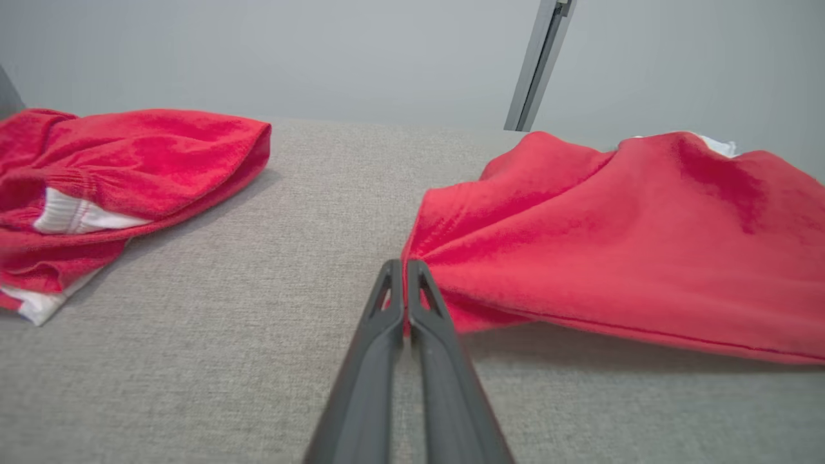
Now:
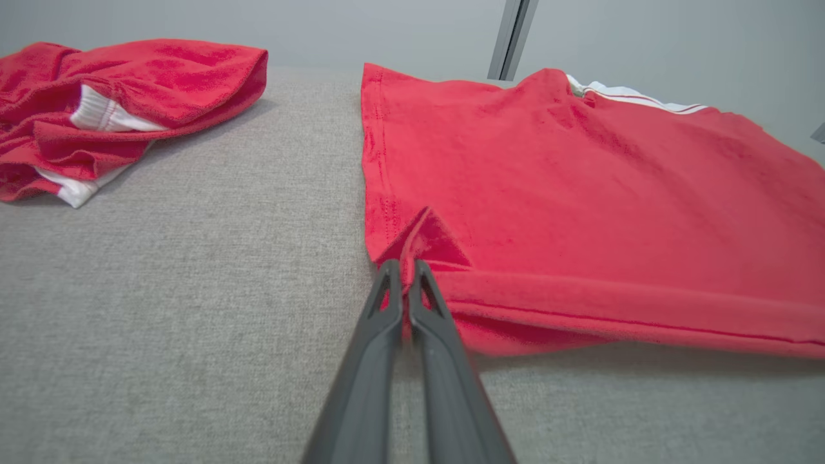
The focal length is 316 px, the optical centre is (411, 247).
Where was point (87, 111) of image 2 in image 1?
[52, 217]
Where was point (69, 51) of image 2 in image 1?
[60, 119]
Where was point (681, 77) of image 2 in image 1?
[710, 119]
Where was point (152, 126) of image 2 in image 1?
[132, 221]
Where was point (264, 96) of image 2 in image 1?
[268, 166]
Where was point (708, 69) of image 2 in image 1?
[738, 111]
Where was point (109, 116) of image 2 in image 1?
[81, 217]
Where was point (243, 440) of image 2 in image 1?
out of view
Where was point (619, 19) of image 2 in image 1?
[645, 61]
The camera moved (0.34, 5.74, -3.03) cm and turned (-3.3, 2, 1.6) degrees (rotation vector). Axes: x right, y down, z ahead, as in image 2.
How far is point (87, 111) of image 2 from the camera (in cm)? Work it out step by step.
Match in image 1: (52, 217)
Lens distortion: too large to triangulate
Estimated depth ~ 16.4 cm
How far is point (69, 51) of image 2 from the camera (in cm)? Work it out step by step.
Match in image 1: (60, 119)
Lens distortion: too large to triangulate
Estimated depth ~ 23.6 cm
